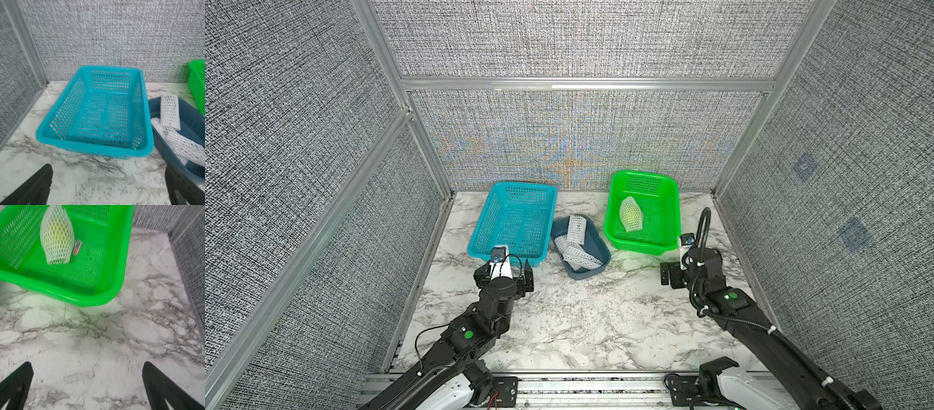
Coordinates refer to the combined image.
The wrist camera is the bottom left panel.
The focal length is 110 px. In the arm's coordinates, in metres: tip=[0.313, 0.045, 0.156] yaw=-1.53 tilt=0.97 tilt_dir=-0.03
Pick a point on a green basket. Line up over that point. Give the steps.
Green basket: at (52, 291)
Going straight down, the gripper lands at: (80, 371)
Gap right in the picture ~ -0.052 m
Gap up in the picture ~ 0.099 m
Picture right, in the arm's axes = (cos(yaw), sin(yaw)) = (cos(-1.53), sin(-1.53)) = (0.041, -0.999)
Picture up, in the arm's axes = (-sin(yaw), cos(yaw)) = (0.999, 0.041)
Move = gap right * picture right + gap up * picture up = -0.052 * (0.041, -0.999) + 0.099 * (0.999, 0.041) = (0.097, 0.056) m
Target = tip + move = (0.313, 0.045) + (0.097, 0.056) = (0.410, 0.101) m
Length of the move = sqrt(0.097**2 + 0.056**2) = 0.112 m
Already lined up (within 0.02 m)? 0.112 >= 0.02, so no
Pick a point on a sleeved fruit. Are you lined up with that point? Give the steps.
Sleeved fruit: at (57, 234)
Going straight down, the gripper lands at: (80, 371)
Gap right in the picture ~ -0.070 m
Gap up in the picture ~ 0.259 m
Picture right, in the arm's axes = (cos(yaw), sin(yaw)) = (cos(-1.53), sin(-1.53)) = (0.041, -0.999)
Picture up, in the arm's axes = (-sin(yaw), cos(yaw)) = (0.999, 0.041)
Move = gap right * picture right + gap up * picture up = -0.070 * (0.041, -0.999) + 0.259 * (0.999, 0.041) = (0.256, 0.081) m
Target = tip + move = (0.313, 0.045) + (0.256, 0.081) = (0.569, 0.126) m
Length of the move = sqrt(0.256**2 + 0.081**2) = 0.269 m
Lined up (within 0.02 m)? 0.269 >= 0.02, so no
